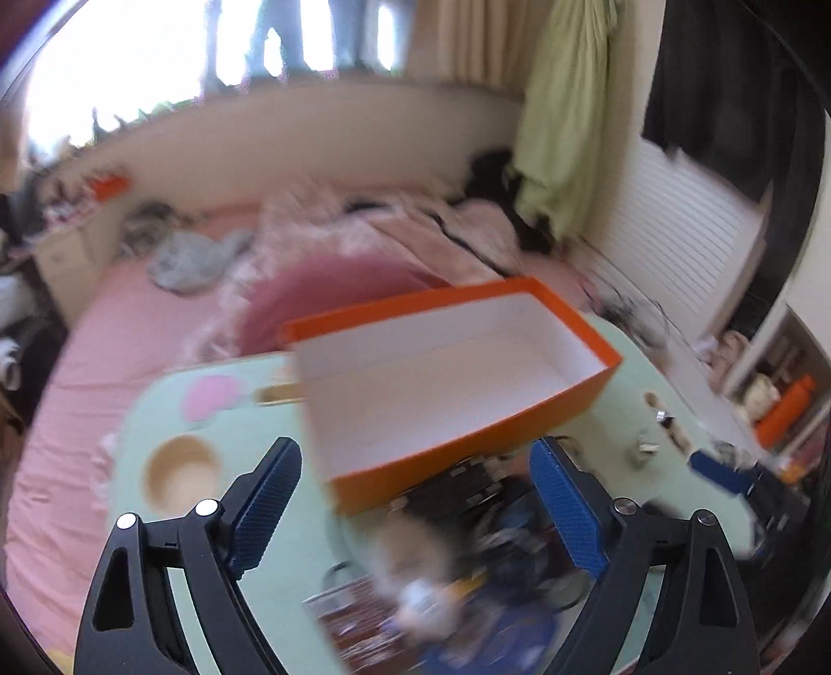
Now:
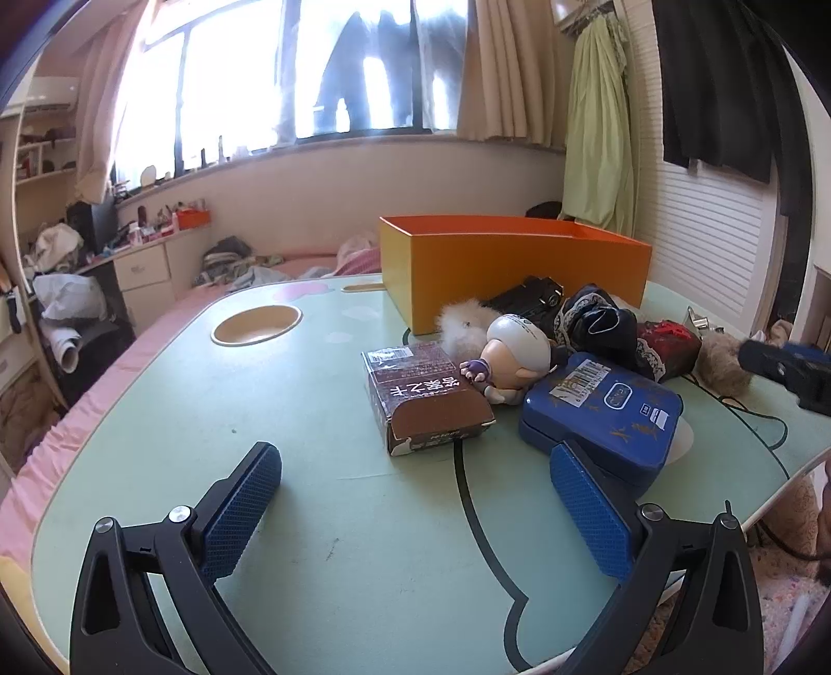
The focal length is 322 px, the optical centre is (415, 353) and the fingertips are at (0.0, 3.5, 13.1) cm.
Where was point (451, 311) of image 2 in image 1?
[378, 549]
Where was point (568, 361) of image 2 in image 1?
[474, 609]
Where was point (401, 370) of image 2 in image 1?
[343, 627]
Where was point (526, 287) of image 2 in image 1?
[456, 479]
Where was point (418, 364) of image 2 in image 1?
[357, 619]
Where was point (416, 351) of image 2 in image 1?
[352, 595]
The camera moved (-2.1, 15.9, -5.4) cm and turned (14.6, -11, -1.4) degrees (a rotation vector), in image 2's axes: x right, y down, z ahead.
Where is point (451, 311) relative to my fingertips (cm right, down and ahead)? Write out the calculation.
Match in image 1: (378, 549)
Lens distortion: large, but it mostly cancels out here
With the camera's turn undone = (378, 549) rotated by (-14.6, 11, 1.4) degrees = (432, 683)
Shift in y = 683 - 311 = 372 px
Pixels from centre = 683 - 353 = 330 px
Depth = (focal length * move down - pixels from centre * move ahead) / shift = (322 * 15.9 - 330 * (-5.4)) / 372 = (5119.8 - (-1782)) / 372 = 6901.8 / 372 = 18.6 cm
Right of the camera = (x - centre x) * depth / focal length = (451 - 415) * 18.6 / 322 = 2.1 cm
Down from the camera = (y - centre y) * depth / focal length = (311 - 353) * 18.6 / 322 = -2.4 cm
Offset = (right, down, depth) - fingertips = (2.1, -2.4, 18.6) - (0.0, 3.5, 13.1) = (2.1, -5.9, 5.5) cm
If I closed now, would that point be between the fingertips? no
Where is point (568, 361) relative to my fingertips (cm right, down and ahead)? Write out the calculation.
Match in image 1: (474, 609)
Lens distortion: too large to triangulate
Estimated depth ~ 13.9 cm
Right of the camera ~ 7.2 cm
Down from the camera ~ 0.3 cm
Offset = (right, down, depth) - fingertips = (7.2, 0.3, 13.9) - (0.0, 3.5, 13.1) = (7.2, -3.2, 0.8) cm
If I closed now, would that point be between the fingertips? no
